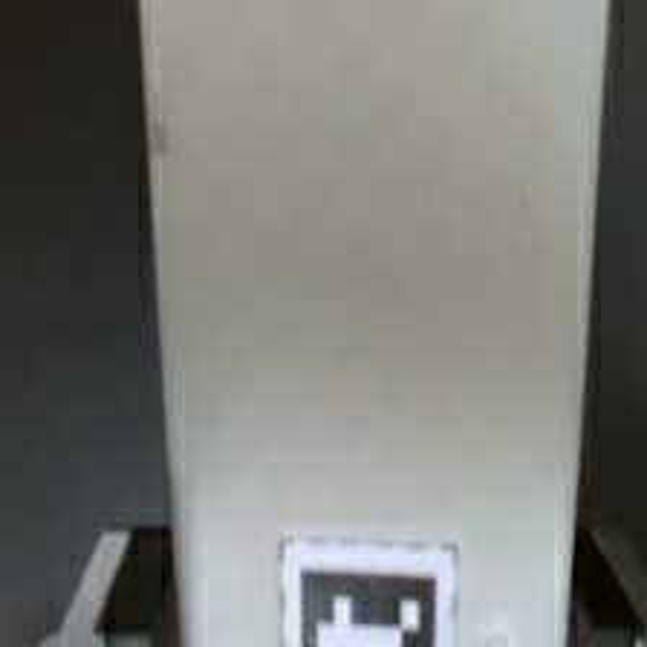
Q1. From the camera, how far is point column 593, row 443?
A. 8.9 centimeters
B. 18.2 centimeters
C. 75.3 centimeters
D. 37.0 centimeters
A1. B

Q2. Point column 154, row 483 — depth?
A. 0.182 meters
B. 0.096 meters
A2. A

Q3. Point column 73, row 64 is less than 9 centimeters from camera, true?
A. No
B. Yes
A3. A

